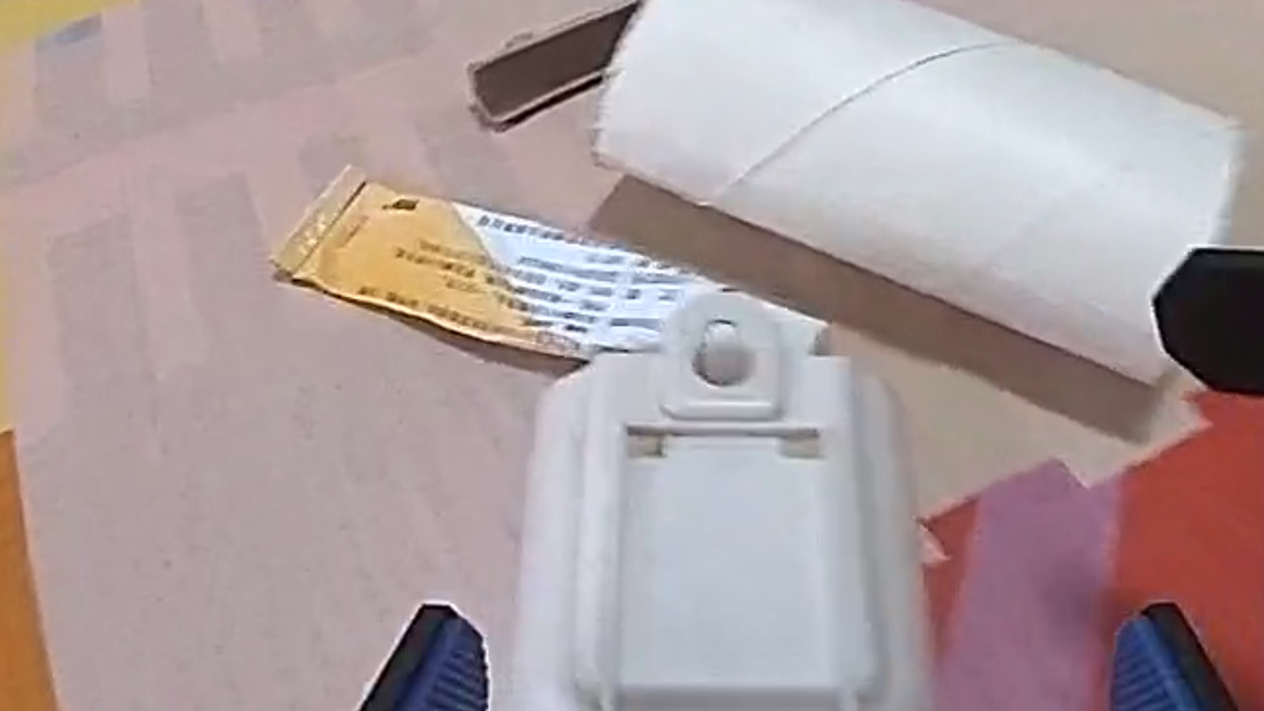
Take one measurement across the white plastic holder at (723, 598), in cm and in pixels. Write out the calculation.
Actual span ≈ 5.0 cm
Edge pixels: (520, 565), (921, 565)
Span in the image = 921 - 520 = 401 px
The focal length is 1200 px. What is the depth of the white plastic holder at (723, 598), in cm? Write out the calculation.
Depth = focal length · actual span / span in the image = 1200 · 5.0 / 401 = 15.0 cm
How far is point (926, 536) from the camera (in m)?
0.171
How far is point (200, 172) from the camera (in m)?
0.206
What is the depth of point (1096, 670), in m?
0.158
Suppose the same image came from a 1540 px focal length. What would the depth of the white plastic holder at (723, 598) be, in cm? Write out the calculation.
Depth = focal length · actual span / span in the image = 1540 · 5.0 / 401 = 19.2 cm
